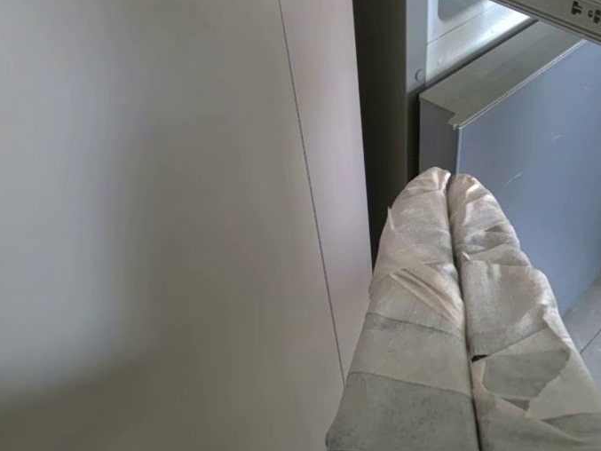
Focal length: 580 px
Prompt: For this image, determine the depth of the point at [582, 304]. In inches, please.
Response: Maybe 48.3 in.

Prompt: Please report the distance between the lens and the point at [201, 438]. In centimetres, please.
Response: Roughly 64.4 cm.

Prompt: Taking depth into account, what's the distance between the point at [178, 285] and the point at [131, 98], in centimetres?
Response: It's about 17.3 cm.

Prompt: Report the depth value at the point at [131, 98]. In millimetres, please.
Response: Looks like 376 mm.

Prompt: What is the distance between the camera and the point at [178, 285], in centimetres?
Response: 49.4 cm or so.

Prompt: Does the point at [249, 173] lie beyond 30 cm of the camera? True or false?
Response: True.

